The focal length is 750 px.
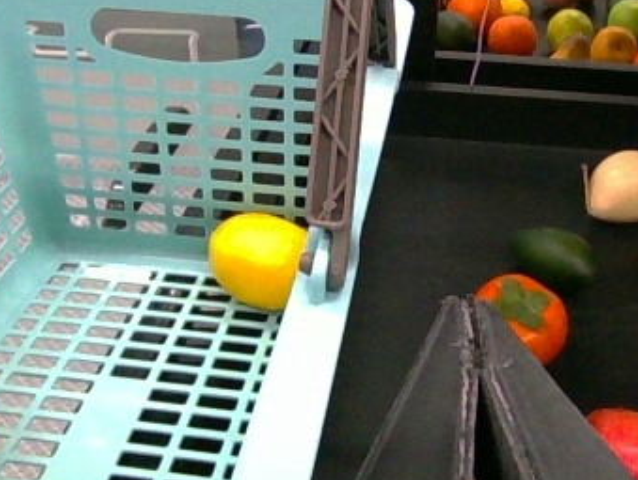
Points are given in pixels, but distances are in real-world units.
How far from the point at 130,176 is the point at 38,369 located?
13.0 cm

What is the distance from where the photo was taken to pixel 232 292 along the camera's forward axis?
47.2 centimetres

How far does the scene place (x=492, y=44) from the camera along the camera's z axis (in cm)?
113.8

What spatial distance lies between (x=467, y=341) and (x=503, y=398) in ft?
0.036

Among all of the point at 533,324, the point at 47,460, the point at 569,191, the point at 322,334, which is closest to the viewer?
the point at 322,334

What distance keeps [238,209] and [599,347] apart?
1.202 feet

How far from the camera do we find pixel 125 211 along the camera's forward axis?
51.6 cm

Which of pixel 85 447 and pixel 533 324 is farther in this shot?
pixel 533 324

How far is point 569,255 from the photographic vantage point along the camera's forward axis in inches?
27.45

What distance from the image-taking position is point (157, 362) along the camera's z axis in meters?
0.448

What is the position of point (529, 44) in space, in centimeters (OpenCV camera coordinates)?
(33.0, -30.6, 112.8)

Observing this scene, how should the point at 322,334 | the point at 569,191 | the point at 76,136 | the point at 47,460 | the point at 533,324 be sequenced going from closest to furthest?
the point at 322,334
the point at 47,460
the point at 76,136
the point at 533,324
the point at 569,191

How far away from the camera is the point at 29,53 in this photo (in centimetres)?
46.7

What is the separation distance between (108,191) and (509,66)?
0.659m

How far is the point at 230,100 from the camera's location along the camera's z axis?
45.9cm

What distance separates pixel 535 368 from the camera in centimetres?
8.2

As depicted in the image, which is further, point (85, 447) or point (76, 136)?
point (76, 136)

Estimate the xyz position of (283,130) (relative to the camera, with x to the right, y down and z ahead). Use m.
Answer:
(-0.021, -0.068, 0.464)

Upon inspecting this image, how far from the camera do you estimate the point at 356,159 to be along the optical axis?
214 mm

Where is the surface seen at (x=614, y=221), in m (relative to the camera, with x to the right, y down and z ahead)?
(0.324, -0.020, 0.797)

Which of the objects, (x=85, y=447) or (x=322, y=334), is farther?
(x=85, y=447)

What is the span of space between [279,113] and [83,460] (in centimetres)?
22.0

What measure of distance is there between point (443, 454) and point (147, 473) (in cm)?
34.6
